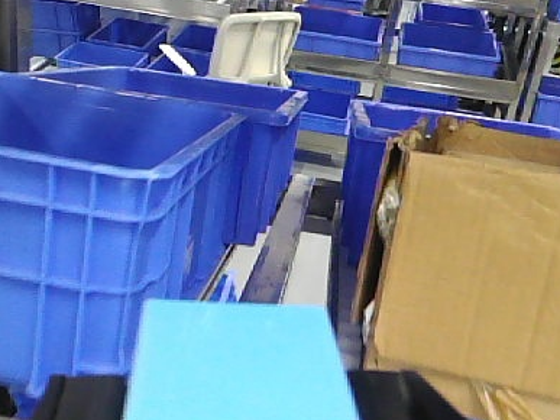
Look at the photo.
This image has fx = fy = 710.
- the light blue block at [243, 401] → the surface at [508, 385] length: 47 centimetres
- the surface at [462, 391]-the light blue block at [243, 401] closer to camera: the light blue block at [243, 401]
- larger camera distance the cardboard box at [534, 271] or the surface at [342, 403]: the cardboard box at [534, 271]
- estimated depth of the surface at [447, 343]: 52 centimetres
